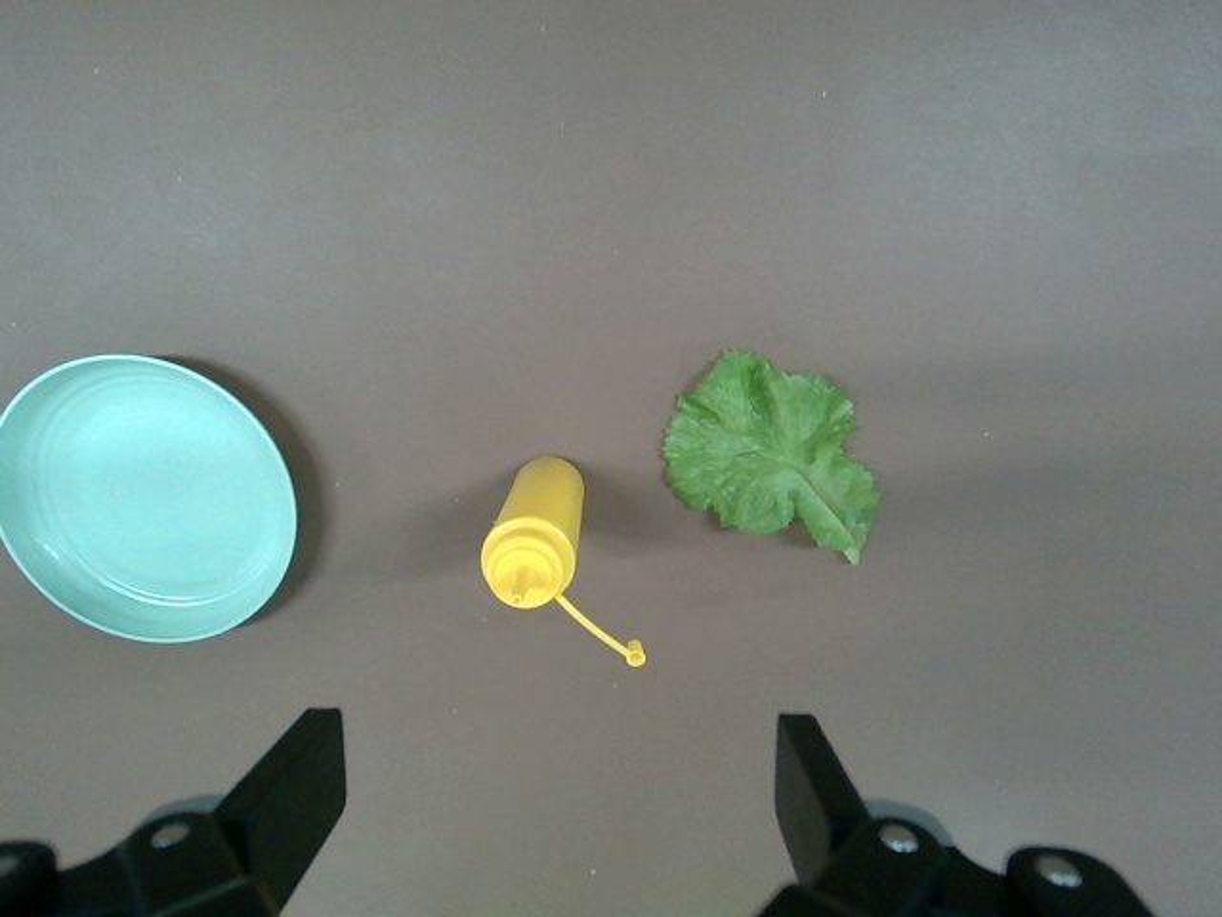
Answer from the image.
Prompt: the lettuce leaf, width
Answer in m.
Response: 0.14 m

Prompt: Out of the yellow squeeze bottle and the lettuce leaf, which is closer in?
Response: the yellow squeeze bottle

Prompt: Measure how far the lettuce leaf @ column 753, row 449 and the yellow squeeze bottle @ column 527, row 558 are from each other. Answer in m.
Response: 0.20 m

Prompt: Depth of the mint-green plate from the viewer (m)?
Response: 0.50 m

